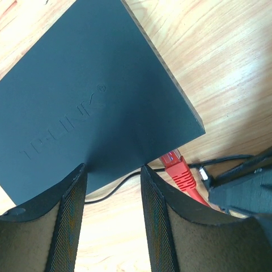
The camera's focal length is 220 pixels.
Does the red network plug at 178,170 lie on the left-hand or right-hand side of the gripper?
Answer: Right.
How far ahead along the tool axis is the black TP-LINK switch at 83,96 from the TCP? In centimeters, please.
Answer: About 2.4 cm.
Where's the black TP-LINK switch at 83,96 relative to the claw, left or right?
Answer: Left.
